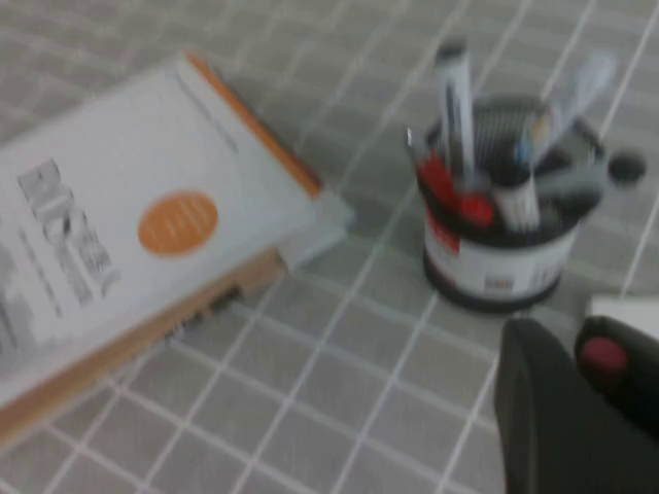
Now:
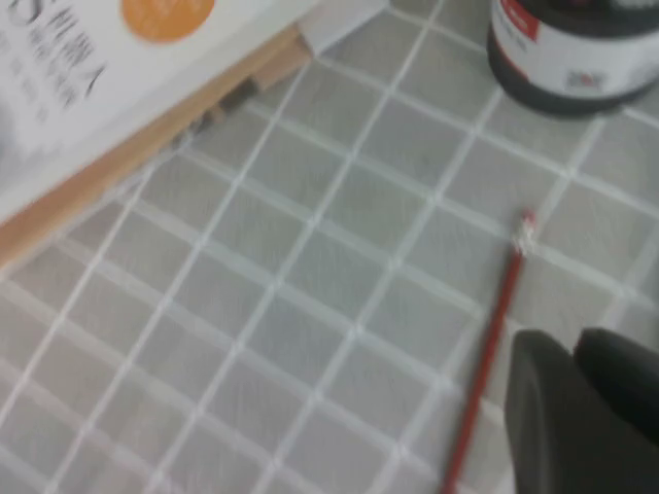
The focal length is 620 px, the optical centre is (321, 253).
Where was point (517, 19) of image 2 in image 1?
[444, 235]
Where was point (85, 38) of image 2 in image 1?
[105, 252]
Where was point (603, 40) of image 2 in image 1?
[506, 250]
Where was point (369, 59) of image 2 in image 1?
[332, 271]
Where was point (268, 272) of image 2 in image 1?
[246, 452]
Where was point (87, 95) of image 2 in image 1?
[100, 295]
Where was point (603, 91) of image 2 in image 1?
[515, 293]
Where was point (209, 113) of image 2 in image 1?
[200, 313]
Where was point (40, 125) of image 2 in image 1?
[55, 319]
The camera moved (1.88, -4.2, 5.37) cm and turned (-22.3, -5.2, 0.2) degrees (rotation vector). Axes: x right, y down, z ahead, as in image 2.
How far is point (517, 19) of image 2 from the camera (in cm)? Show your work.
Match in image 1: (444, 235)
Lens distortion: small
Without the rotation = (444, 235) rotated by (22.3, 5.2, -0.2) degrees = (519, -27)
Shift in y = -27 - 19 = -46 px
Pixels from centre = -27 - 253 = -280 px
Depth = (focal length * move down - pixels from centre * move ahead) / shift = (620 * (-4.2) - (-280) * 5.37) / (-46) = (-2604 - (-1503.6)) / (-46) = -1100.4 / (-46) = 23.9 cm
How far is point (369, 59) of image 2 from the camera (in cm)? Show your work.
Match in image 1: (332, 271)
Lens distortion: small
Without the rotation = (332, 271) rotated by (22.3, 5.2, -0.2) degrees = (392, 19)
Shift in y = 19 - 59 = -40 px
Pixels from centre = 19 - 253 = -234 px
Depth = (focal length * move down - pixels from centre * move ahead) / shift = (620 * (-4.2) - (-234) * 5.37) / (-40) = (-2604 - (-1256.58)) / (-40) = -1347.42 / (-40) = 33.7 cm
